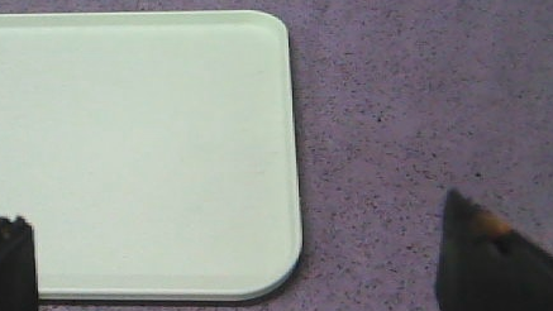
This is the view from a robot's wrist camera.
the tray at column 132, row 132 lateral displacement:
6.2 cm left
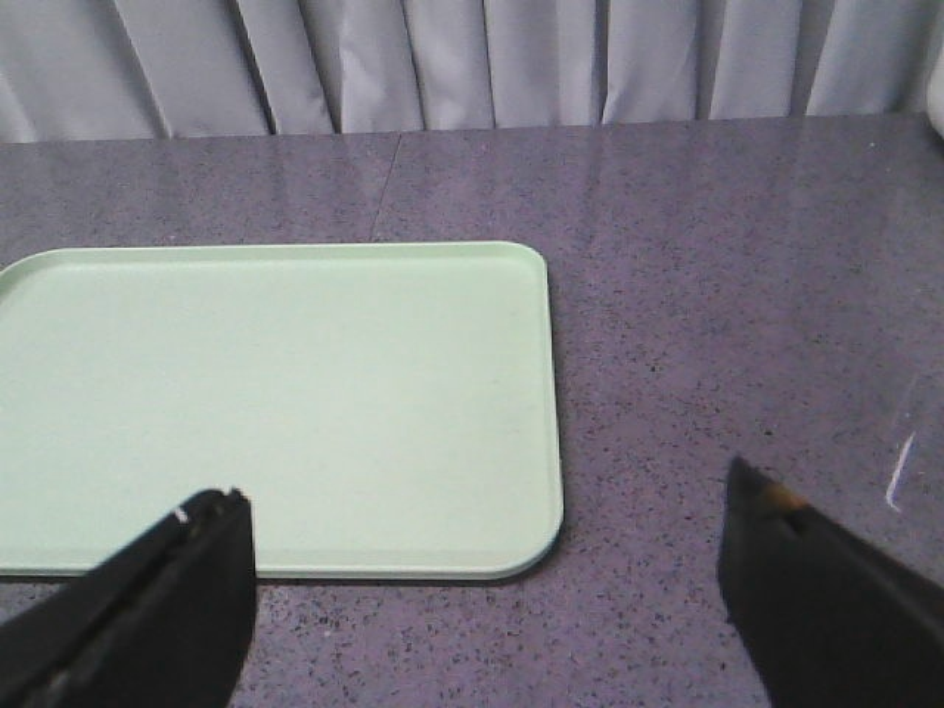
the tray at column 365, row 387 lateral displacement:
6.2 cm left
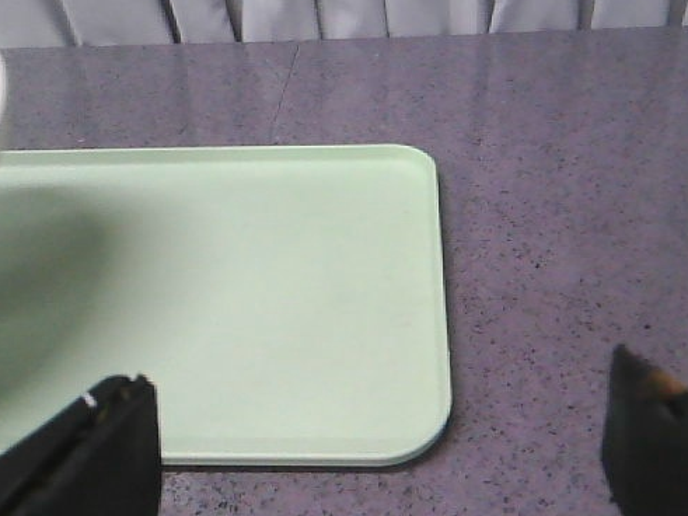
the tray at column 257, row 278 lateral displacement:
6.7 cm left
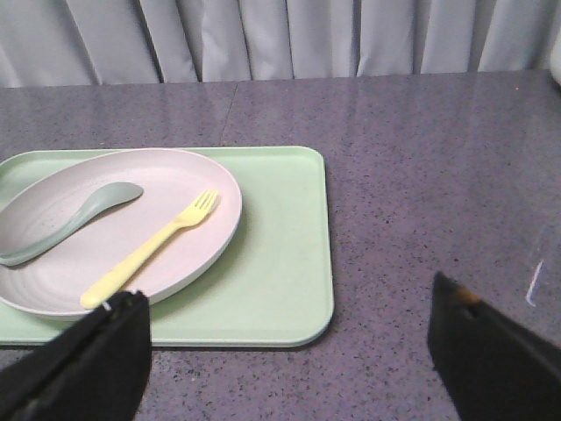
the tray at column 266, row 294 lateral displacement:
1.4 cm left
